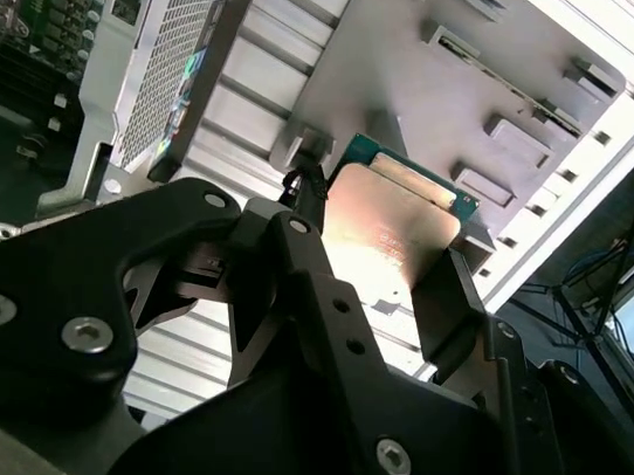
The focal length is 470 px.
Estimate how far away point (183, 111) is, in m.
0.350
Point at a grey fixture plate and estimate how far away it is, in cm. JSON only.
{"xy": [378, 66], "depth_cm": 35.4}
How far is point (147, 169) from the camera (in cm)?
34.6
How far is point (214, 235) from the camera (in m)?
0.105
